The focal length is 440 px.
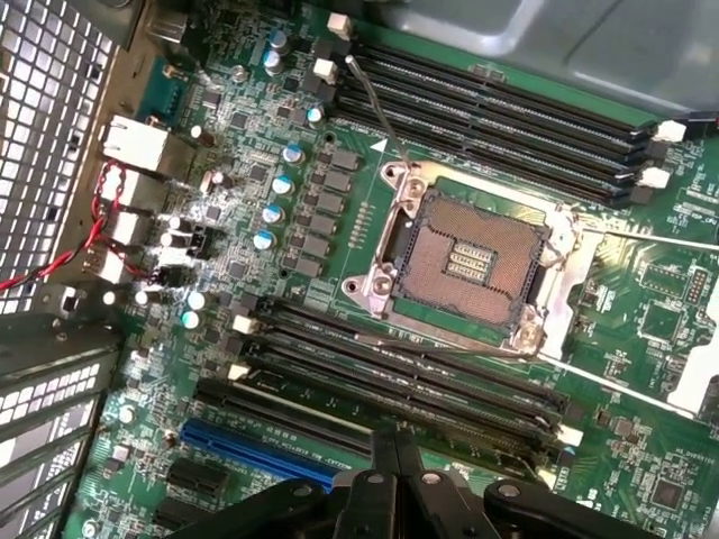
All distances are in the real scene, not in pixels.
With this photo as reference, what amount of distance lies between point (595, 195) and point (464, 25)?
0.314 feet

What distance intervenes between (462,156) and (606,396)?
129 mm

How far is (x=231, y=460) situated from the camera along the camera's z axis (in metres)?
0.210

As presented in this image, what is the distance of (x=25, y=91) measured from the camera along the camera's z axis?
140 mm

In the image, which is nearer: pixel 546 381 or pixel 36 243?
pixel 36 243

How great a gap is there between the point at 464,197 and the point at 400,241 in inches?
1.42

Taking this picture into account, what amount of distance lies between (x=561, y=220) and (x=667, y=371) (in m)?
0.085

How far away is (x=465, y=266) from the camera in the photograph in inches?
8.05

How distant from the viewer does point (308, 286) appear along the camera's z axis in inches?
8.18

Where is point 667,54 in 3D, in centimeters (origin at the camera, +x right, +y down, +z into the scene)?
(11.5, -8.2, 16.3)

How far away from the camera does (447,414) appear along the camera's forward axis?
0.203m

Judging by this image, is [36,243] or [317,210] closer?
[36,243]

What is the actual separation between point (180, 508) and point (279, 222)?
0.470ft

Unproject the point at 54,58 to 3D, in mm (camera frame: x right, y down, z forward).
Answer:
(-102, -73, 147)

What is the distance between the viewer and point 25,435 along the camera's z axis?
16.5cm

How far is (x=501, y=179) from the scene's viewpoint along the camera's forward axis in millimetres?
204

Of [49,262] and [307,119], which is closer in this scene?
[49,262]

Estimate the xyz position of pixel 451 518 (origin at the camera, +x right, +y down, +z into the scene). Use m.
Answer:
(0.018, 0.047, 0.085)

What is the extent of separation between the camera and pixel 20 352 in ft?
0.534

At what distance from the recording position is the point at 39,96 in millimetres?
146

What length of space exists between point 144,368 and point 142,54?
14.2cm
